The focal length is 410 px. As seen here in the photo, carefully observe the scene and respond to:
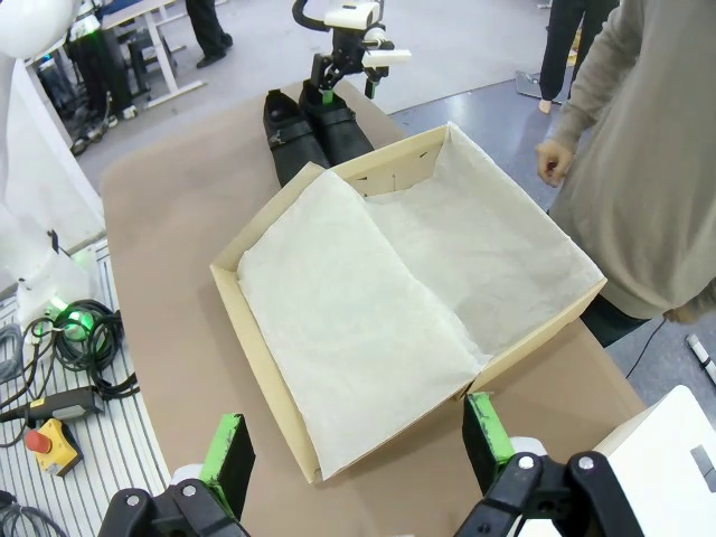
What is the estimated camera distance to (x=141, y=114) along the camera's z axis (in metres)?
2.353

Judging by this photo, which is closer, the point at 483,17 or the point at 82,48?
the point at 82,48

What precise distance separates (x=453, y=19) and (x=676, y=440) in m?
3.135

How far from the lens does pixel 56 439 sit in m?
0.512

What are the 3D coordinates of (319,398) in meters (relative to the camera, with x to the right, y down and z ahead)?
(-0.038, 0.137, 0.464)

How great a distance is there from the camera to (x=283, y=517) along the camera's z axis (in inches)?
16.74

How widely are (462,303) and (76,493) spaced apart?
26.88 inches

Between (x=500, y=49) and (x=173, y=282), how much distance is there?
2553 millimetres

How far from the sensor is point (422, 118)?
2.009 meters

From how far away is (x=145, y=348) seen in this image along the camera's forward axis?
57.5 cm

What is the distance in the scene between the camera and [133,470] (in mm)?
525

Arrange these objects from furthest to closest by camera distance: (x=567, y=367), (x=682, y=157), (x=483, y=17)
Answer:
(x=483, y=17) → (x=567, y=367) → (x=682, y=157)

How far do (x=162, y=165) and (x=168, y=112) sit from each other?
1849 mm

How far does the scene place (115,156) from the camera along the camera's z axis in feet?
7.050

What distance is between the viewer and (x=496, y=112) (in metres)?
1.956

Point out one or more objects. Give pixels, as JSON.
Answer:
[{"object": "tan box", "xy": [537, 348]}]

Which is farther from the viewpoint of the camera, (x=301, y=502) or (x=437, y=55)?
(x=437, y=55)

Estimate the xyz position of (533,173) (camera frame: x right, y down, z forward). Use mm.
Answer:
(827, -490, 1699)
